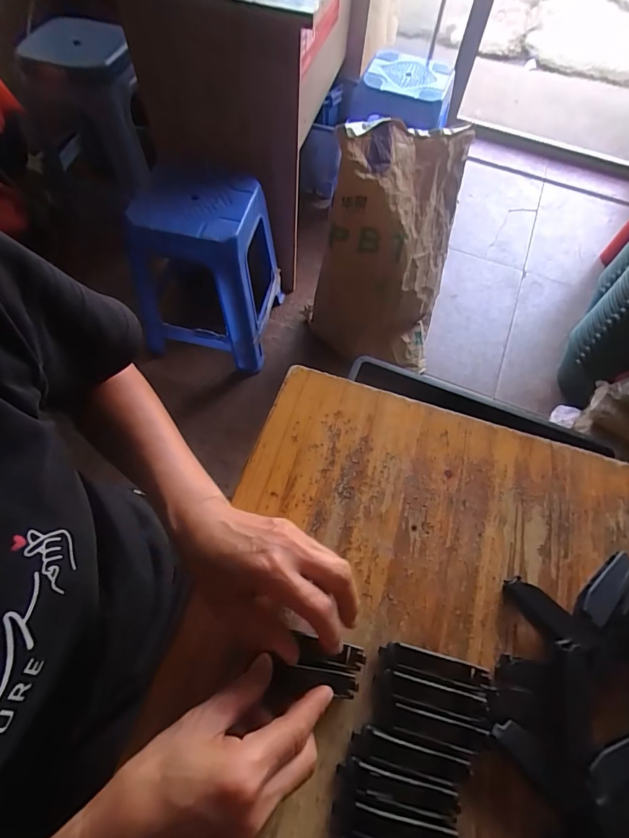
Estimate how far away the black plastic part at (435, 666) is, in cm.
30.3
